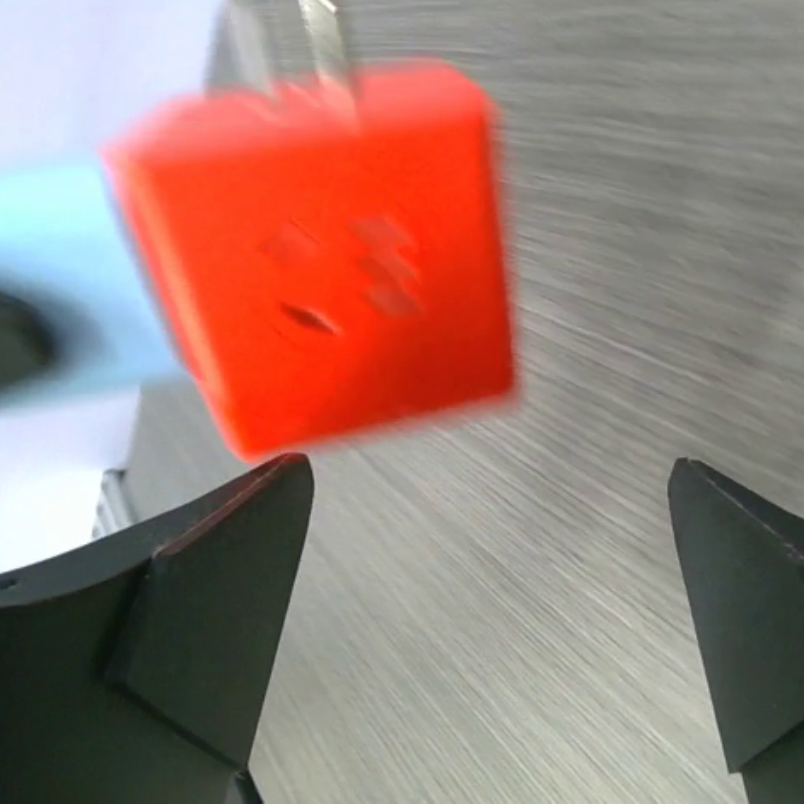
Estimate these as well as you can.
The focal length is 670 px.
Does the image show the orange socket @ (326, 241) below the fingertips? no
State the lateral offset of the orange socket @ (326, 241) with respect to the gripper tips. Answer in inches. 1.0in to the left
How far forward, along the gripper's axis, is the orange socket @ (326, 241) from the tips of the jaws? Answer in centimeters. 0.5cm
